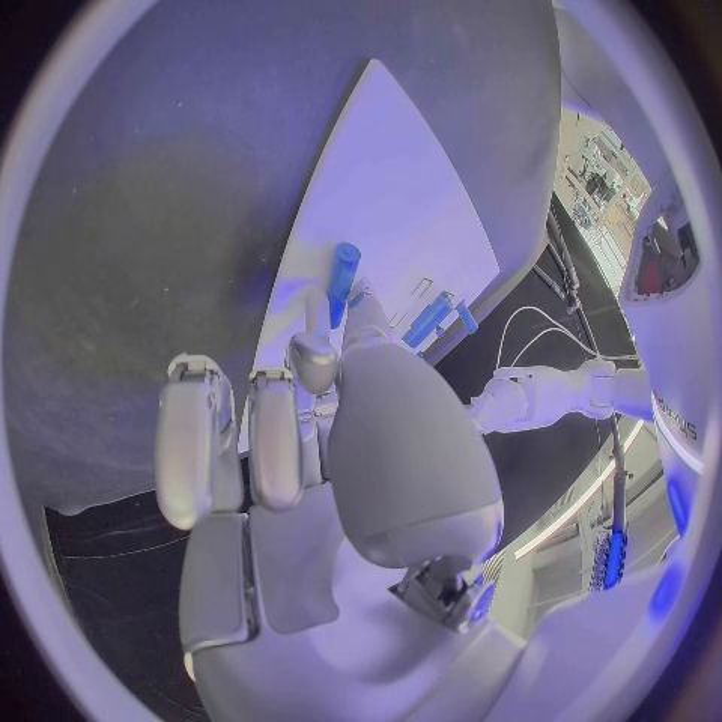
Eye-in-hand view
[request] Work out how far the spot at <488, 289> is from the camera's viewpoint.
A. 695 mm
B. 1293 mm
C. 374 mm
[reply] C. 374 mm
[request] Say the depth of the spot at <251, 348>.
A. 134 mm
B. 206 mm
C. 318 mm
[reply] A. 134 mm
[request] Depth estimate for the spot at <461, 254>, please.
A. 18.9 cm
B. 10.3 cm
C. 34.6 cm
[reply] A. 18.9 cm
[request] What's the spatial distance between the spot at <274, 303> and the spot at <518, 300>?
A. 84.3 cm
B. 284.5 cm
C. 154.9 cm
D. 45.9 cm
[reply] A. 84.3 cm
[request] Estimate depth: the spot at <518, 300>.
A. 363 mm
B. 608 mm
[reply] B. 608 mm
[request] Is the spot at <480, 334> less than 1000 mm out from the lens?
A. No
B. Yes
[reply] B. Yes
